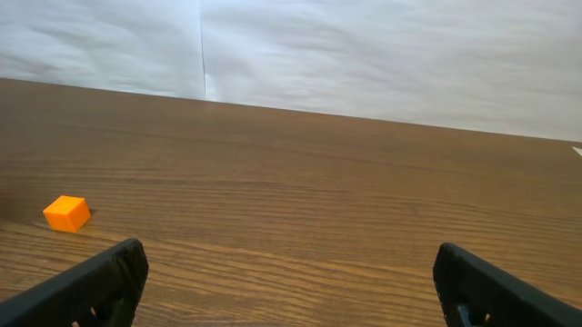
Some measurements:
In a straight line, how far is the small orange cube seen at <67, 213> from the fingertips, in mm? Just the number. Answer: 305
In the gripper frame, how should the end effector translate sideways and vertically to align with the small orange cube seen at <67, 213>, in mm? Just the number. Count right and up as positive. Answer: [-230, -112]
